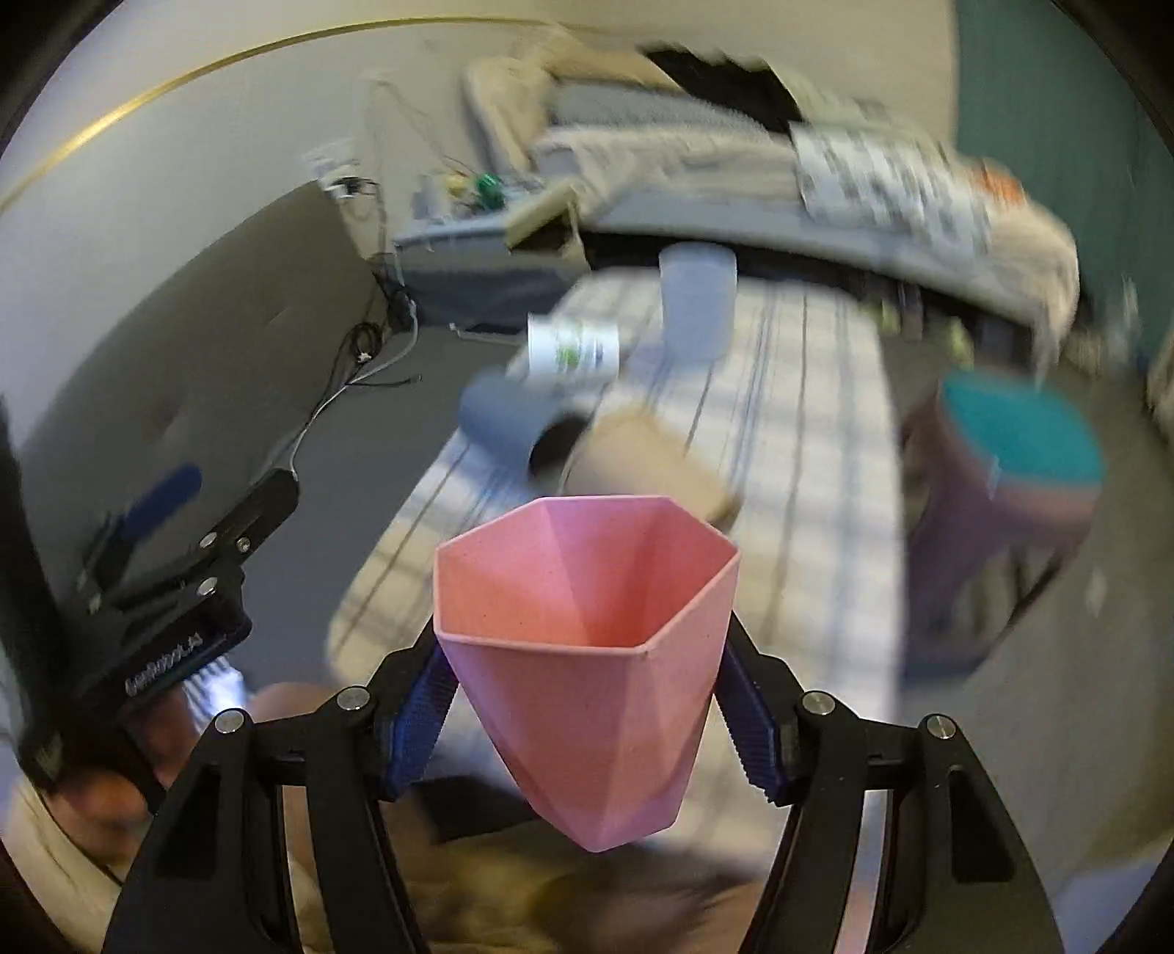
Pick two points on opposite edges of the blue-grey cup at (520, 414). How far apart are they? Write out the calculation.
True size ~ 6.1 cm
Edge pixels: (494, 458), (536, 390)
Size in pixels = sqrt((536 - 494)**2 + (458 - 390)**2) = 80 px
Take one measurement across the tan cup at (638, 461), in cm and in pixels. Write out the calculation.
True size ~ 8.7 cm
Edge pixels: (574, 447), (719, 479)
Size in pixels = sqrt((719 - 574)**2 + (479 - 447)**2) = 148 px
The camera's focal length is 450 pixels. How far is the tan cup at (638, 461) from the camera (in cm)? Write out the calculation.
Distance = focal length * true size / size in pixels = 450 * 8.7 / 148 = 26.5 cm
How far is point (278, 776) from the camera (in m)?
0.059
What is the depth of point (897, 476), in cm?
31.2
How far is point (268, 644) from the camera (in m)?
0.504
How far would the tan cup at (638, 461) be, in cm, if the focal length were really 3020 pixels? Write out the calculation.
Distance = focal length * true size / size in pixels = 3020 * 8.7 / 148 = 177.5 cm
